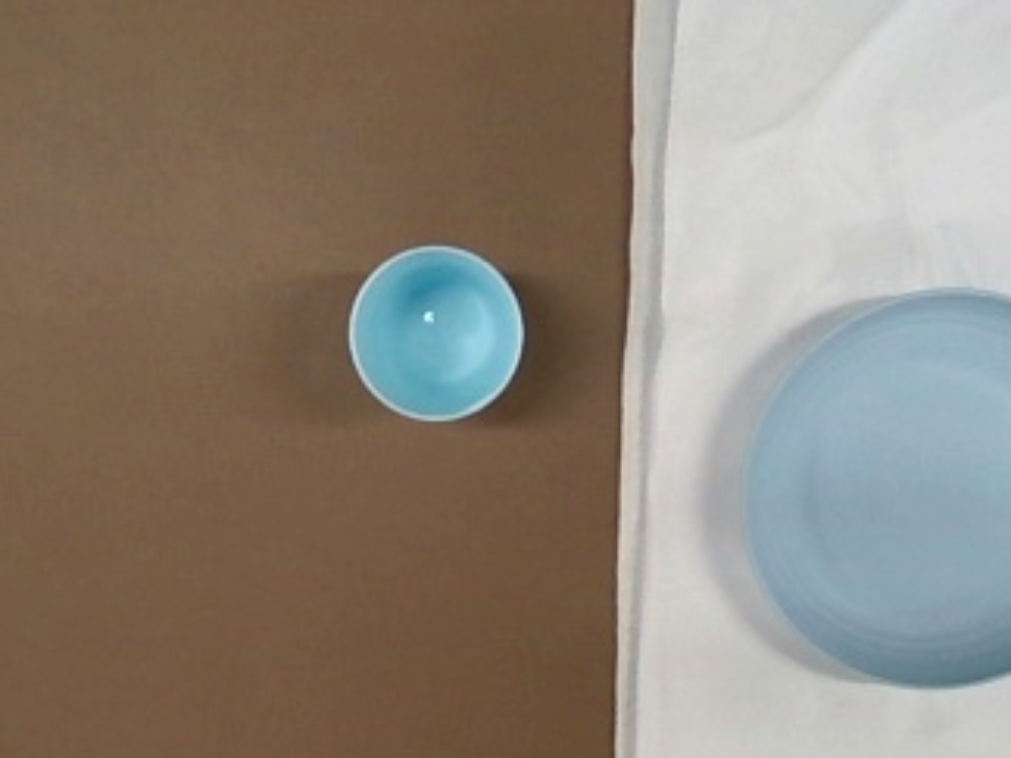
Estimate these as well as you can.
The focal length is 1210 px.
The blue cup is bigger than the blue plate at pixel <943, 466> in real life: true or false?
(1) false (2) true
1
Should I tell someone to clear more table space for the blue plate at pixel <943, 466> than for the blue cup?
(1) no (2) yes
2
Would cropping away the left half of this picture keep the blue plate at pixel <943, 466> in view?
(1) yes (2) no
1
